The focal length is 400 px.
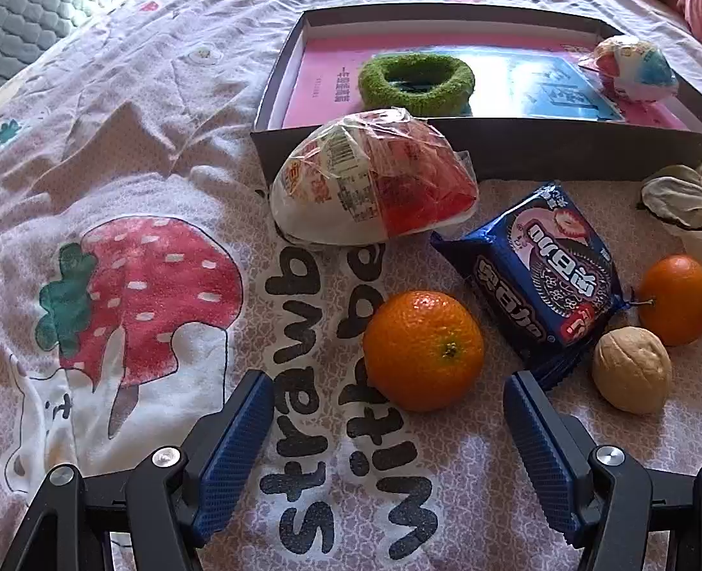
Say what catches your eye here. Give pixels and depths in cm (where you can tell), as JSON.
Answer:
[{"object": "larger orange", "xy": [423, 349], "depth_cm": 11.5}, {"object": "green fuzzy ring", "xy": [417, 79]}, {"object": "blue cookie pack", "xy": [541, 275], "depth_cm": 12.6}, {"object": "smaller orange", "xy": [679, 299], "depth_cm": 11.7}, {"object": "red-and-white wrapped packet", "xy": [374, 185], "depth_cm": 12.8}, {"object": "wrapped ball", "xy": [637, 69], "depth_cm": 18.8}]

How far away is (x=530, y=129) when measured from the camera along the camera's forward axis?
159mm

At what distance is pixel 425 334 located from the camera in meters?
0.116

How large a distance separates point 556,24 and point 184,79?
34.9 centimetres

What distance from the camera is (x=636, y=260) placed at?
5.85 inches

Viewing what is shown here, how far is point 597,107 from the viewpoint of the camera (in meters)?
0.216

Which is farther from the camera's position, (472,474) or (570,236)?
(570,236)

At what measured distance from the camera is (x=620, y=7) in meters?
0.404

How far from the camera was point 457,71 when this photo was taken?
206 mm

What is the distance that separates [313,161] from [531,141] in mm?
106

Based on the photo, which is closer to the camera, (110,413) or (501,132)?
(110,413)

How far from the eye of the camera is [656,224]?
0.519 ft

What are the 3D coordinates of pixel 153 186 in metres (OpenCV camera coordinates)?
(-0.117, -0.056, 0.208)

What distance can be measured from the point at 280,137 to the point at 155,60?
0.819 feet

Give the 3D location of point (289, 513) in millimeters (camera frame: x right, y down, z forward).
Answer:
(-20, 69, 106)

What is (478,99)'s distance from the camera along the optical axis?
8.77 inches

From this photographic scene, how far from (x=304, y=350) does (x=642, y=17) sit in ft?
2.191

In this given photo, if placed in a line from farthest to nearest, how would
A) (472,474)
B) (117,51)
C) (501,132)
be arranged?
(117,51) → (501,132) → (472,474)
